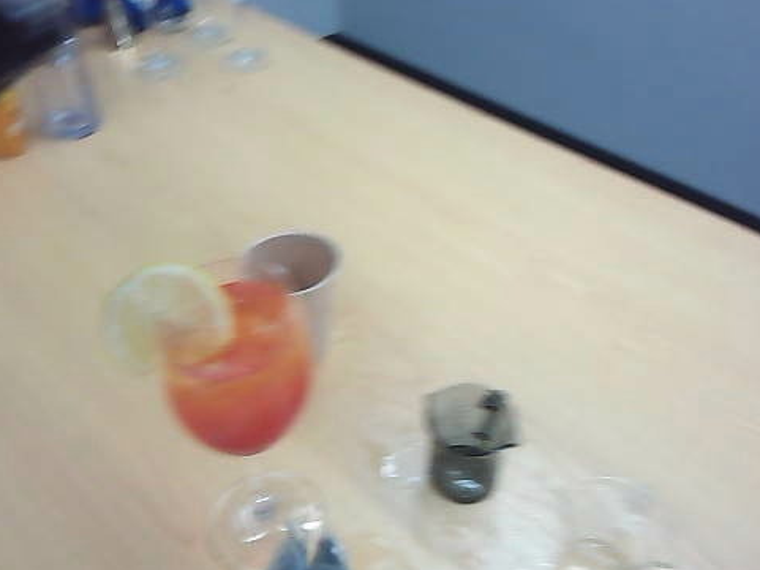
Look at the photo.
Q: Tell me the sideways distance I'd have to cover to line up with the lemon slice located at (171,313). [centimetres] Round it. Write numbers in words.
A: ten centimetres to the left
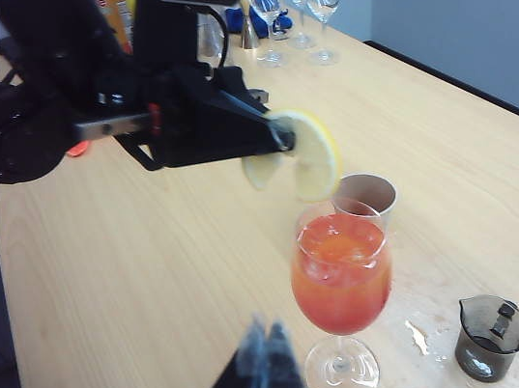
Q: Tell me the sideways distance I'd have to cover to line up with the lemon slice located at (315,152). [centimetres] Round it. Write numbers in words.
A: one centimetre to the right
